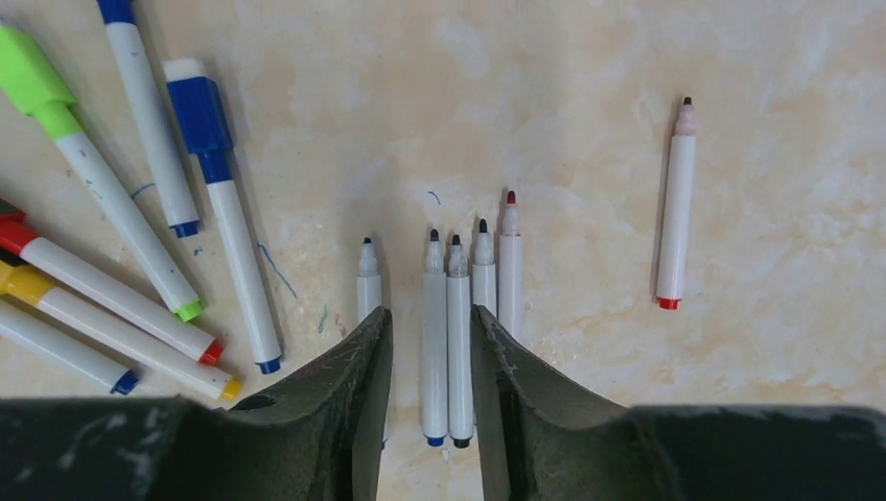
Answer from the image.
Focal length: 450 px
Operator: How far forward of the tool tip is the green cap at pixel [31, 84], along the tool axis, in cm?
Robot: 5.2 cm
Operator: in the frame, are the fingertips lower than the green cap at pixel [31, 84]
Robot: Yes
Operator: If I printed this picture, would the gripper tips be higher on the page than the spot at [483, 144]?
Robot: No
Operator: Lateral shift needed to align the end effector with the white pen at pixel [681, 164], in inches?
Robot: Right: 4.0 in
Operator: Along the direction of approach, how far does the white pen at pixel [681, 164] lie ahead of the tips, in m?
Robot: 0.064 m
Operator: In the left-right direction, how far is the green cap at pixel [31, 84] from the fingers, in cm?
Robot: Left: 12.6 cm
